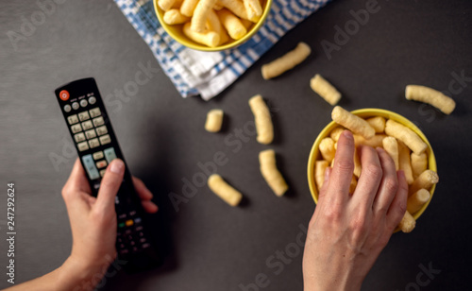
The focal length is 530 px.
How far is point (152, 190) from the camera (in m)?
0.612
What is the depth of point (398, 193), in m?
0.506
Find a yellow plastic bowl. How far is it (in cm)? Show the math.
Pixel: (366, 115)
Opposite edges: (310, 152), (430, 145)
Apparent span = √((430 - 310)² + (152 - 145)²) = 120 px
Physical span ≈ 12.2 cm
Distance = focal length · physical span / apparent span = 530 · 12.2 / 120 = 53.9 cm
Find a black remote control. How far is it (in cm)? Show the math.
Pixel: (96, 162)
Opposite edges: (72, 83), (145, 268)
Apparent span = √((145 - 72)² + (268 - 83)²) = 199 px
Physical span ≈ 21.3 cm
Distance = focal length · physical span / apparent span = 530 · 21.3 / 199 = 56.7 cm
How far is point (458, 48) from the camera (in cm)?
57.8
